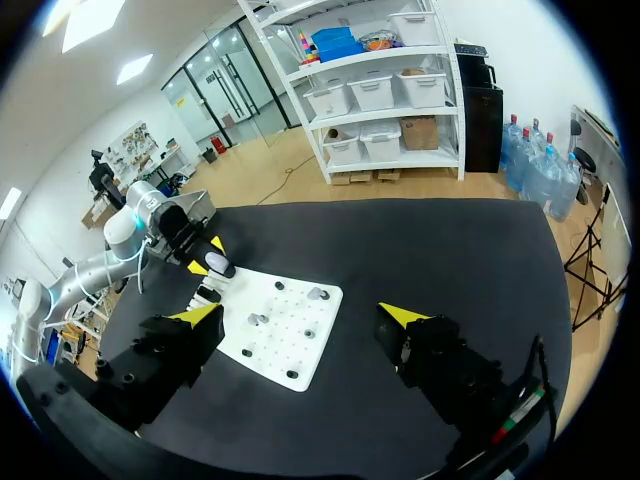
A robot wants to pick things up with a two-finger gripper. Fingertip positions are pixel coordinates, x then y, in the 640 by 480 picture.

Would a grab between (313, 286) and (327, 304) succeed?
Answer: Yes

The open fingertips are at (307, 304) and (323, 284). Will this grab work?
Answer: Yes

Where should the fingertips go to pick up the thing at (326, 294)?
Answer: [[312, 283], [321, 309]]

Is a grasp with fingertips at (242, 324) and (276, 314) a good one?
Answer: Yes

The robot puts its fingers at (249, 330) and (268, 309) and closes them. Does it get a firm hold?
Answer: Yes

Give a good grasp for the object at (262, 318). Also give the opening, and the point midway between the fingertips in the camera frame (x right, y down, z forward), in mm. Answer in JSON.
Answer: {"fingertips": [[252, 331], [266, 309]], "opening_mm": 43, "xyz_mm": [-72, 133, 298]}

